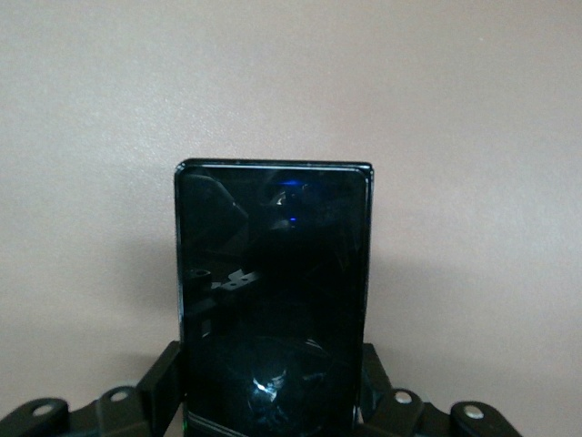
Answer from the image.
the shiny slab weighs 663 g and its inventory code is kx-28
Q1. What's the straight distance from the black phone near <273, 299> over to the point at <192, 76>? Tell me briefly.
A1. Looks like 10.7 cm.

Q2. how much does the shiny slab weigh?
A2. 663 g

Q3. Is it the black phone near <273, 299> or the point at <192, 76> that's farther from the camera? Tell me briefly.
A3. I think the point at <192, 76>.

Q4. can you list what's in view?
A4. a glossy black phone-like slab, two black gripper fingers, a plain beige surface

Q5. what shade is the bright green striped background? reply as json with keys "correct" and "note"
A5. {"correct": false, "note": "the background isn't green or striped, it's plain beige"}

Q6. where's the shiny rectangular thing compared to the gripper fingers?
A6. between the two fingers

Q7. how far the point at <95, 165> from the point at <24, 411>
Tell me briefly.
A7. It comes to 9.8 cm.

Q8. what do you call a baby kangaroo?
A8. a joey

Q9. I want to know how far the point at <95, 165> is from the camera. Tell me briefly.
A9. I'd estimate 15.6 cm.

